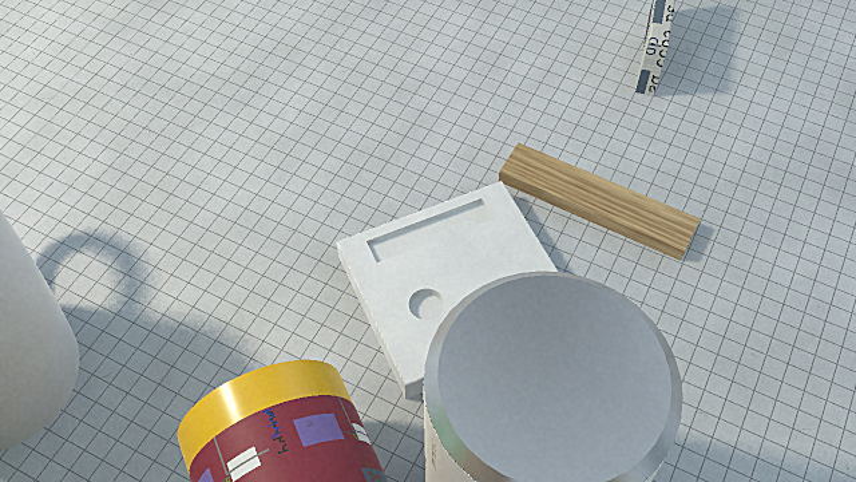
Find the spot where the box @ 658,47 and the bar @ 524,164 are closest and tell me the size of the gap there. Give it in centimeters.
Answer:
Around 6.5 centimetres.
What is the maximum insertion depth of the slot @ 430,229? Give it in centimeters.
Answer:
Around 0.4 centimetres.
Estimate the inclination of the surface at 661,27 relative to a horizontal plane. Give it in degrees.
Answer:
Around 0°.
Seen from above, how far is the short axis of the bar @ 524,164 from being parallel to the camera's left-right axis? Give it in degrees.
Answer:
Around 60°.
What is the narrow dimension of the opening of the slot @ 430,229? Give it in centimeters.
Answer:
Around 1.2 centimetres.
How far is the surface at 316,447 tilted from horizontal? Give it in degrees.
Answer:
Around 22°.
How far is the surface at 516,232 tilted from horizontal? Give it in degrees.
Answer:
Around 0°.
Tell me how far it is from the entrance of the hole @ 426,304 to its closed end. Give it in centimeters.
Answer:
Around 0.5 centimetres.
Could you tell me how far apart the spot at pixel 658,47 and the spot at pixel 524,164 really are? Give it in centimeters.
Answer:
Around 8.7 centimetres.
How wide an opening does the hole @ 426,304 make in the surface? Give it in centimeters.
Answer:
Around 1.5 centimetres.
